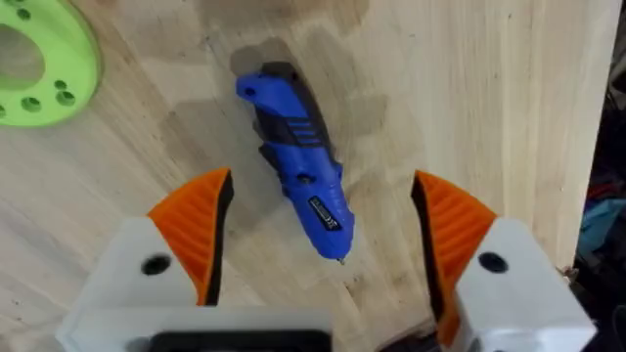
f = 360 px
The spot at pixel (298, 184) sits 275 millimeters from the camera.
The spot at pixel (462, 110) sits 344 millimeters from the camera.
The spot at pixel (445, 64) sits 307 millimeters from the camera.
The spot at pixel (211, 124) sits 275 millimeters from the camera.
The spot at pixel (106, 244) sits 311 millimeters from the camera.
The spot at pixel (444, 31) sits 289 millimeters from the camera.
From the viewpoint of this photo, the spot at pixel (186, 133) is 273 millimeters away.
